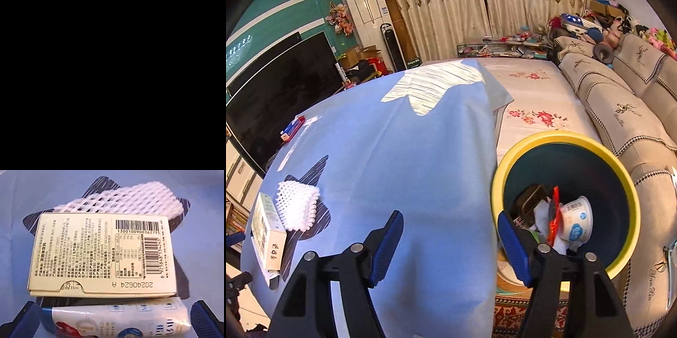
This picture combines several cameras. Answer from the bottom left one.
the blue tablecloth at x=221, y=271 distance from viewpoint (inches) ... 6.8
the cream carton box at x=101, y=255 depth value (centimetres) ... 14.3
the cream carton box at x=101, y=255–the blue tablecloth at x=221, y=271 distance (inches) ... 5.0
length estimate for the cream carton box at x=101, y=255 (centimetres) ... 11.4
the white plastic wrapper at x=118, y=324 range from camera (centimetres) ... 12.8
